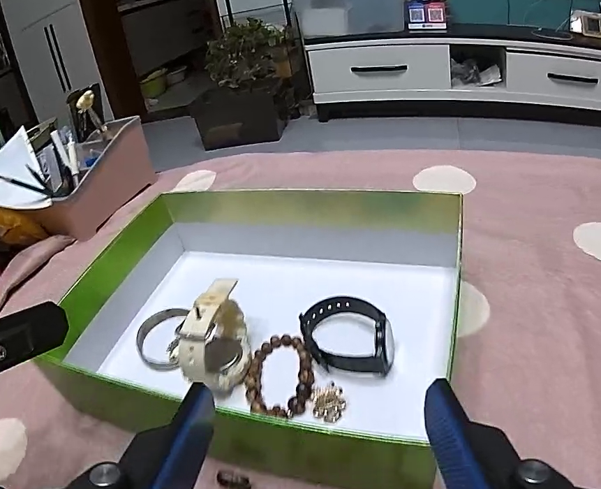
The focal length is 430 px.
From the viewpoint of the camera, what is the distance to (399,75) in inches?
66.08

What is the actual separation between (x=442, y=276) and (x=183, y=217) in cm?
24.5

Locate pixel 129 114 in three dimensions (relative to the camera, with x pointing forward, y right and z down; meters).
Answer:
(2.654, -1.153, -0.886)

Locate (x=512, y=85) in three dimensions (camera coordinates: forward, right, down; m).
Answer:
(1.554, 0.871, -0.682)

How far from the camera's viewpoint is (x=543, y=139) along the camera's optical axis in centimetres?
150.9

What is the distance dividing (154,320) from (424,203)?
9.57 inches

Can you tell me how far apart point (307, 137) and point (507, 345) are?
163.9 cm

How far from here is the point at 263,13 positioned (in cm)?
193.3

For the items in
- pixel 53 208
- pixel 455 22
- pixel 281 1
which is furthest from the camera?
pixel 281 1

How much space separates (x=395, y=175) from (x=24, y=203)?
0.465 meters

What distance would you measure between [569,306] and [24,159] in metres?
0.682

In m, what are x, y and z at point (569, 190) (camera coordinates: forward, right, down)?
(0.415, 0.302, -0.067)

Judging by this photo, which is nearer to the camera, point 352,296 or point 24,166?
point 352,296

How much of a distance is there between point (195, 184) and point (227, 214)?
20.2 cm

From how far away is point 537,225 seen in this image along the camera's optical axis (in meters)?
0.374

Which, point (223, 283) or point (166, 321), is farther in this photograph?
point (166, 321)

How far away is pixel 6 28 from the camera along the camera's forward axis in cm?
229.3

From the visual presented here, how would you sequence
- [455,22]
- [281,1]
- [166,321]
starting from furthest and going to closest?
1. [281,1]
2. [455,22]
3. [166,321]

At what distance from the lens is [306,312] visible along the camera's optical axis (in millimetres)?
310

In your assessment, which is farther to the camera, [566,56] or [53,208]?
[566,56]

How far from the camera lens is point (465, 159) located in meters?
0.497

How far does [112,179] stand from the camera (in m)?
0.542

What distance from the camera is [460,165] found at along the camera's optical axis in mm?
488
